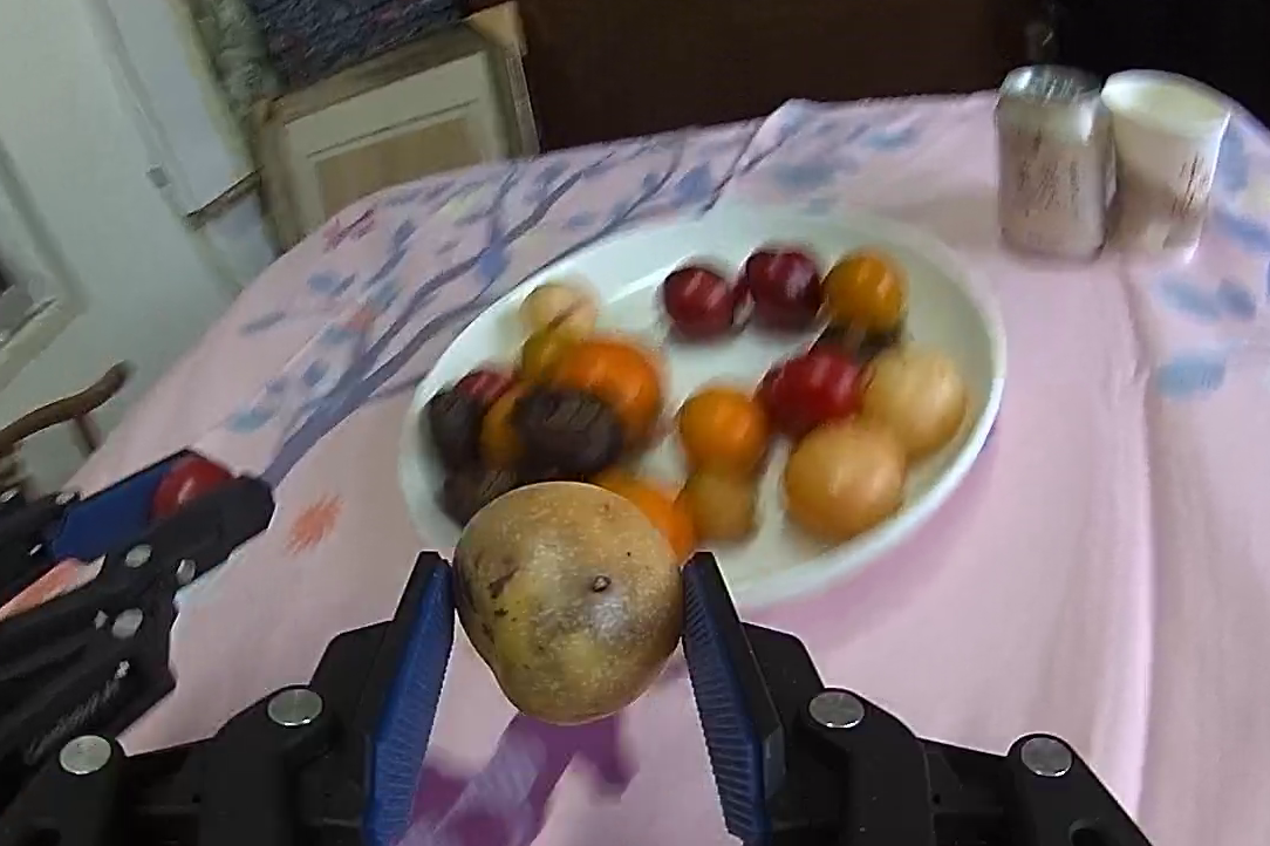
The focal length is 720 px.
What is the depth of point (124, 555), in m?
0.147
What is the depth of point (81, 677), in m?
0.107
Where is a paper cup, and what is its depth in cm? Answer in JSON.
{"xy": [1173, 196], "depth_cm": 25.9}
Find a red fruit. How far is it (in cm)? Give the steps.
Location: (783, 281)
Edges: (782, 247), (782, 329)
Size in pixels = 329 - 247 = 82 px
Physical size ≈ 3.9 cm
Distance from the camera = focal length · physical size / size in pixels = 720 · 3.9 / 82 = 34.2 cm
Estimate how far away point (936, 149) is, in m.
0.443
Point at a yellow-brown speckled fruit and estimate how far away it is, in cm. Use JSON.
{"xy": [567, 587], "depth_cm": 10.5}
